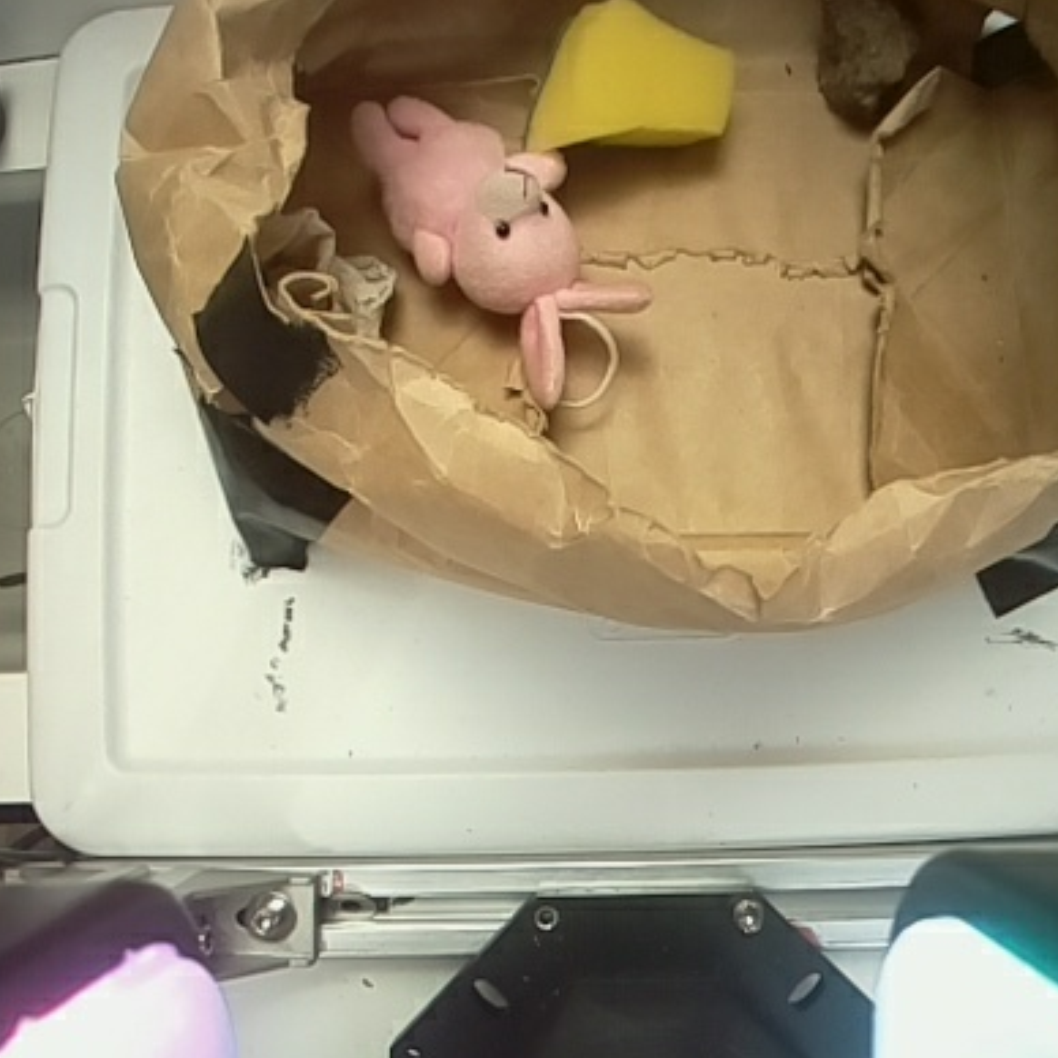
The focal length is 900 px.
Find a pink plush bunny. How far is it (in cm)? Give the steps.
Location: (473, 211)
Opposite edges: (428, 283), (554, 201)
Span in pixels = sqrt((554 - 428)**2 + (283 - 201)**2) = 150 px
Physical span ~ 4.4 cm
Depth = focal length * physical span / span in pixels = 900 * 4.4 / 150 = 26.4 cm
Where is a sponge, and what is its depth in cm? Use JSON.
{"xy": [631, 80], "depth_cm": 26.2}
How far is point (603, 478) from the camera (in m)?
0.283
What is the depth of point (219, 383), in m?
0.181
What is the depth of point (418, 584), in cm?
28.5
